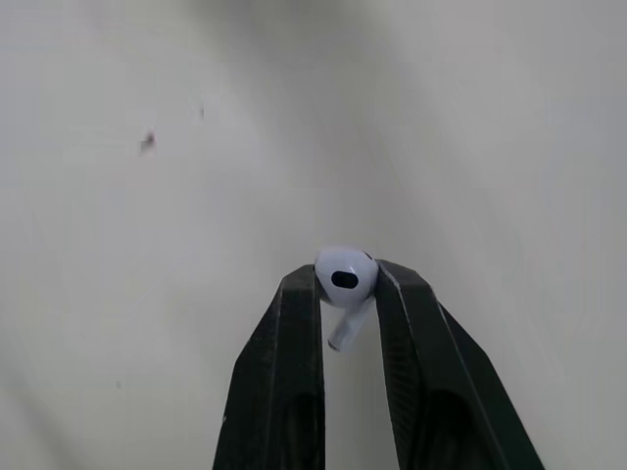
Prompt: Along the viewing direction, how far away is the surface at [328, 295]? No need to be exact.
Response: Somewhere near 96 mm.

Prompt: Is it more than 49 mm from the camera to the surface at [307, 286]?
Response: Yes.

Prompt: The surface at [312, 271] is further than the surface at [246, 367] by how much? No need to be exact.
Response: About 24 mm.

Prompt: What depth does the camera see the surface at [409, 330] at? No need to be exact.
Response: It's about 69 mm away.

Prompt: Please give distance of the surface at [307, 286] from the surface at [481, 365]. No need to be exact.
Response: I'd say 36 mm.

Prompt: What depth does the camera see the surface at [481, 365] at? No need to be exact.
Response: Roughly 64 mm.

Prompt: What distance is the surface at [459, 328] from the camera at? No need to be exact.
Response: About 70 mm from the camera.

